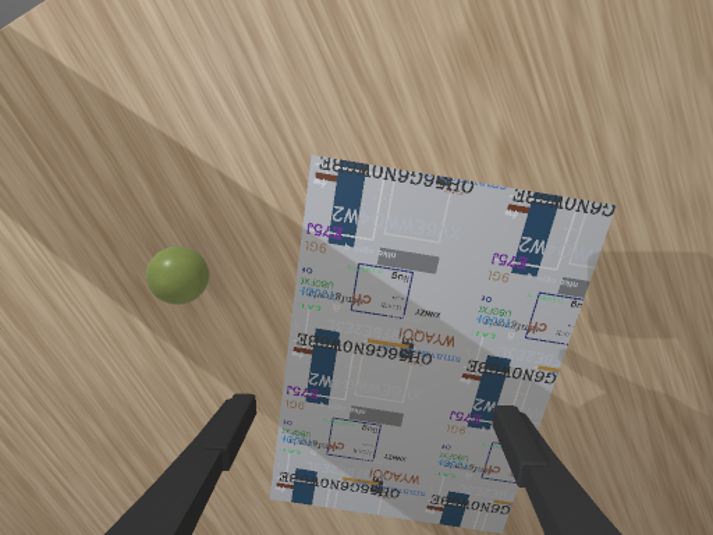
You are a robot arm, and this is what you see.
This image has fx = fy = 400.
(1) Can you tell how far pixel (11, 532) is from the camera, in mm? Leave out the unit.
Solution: 372
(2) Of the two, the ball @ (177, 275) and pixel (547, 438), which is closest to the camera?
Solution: ball @ (177, 275)
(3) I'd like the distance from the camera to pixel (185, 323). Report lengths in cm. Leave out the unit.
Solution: 30.5
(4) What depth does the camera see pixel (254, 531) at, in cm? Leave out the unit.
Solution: 36.3
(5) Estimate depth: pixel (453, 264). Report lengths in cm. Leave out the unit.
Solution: 28.5
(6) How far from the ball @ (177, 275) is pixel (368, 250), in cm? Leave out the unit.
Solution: 12.8
